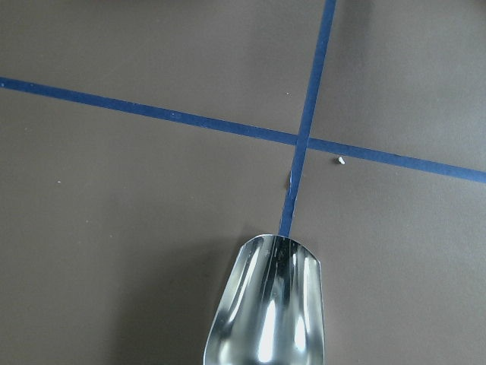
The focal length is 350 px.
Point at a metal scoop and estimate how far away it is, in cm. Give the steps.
Location: (269, 318)
Opposite edges: (221, 299), (321, 299)
Apparent size = 321 - 221 = 100 px
Physical size ≈ 8.7 cm
Distance from the camera = focal length * physical size / apparent size = 350 * 8.7 / 100 = 30.4 cm
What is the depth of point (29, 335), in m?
0.32
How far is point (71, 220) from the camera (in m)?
0.33
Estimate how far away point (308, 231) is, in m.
0.32
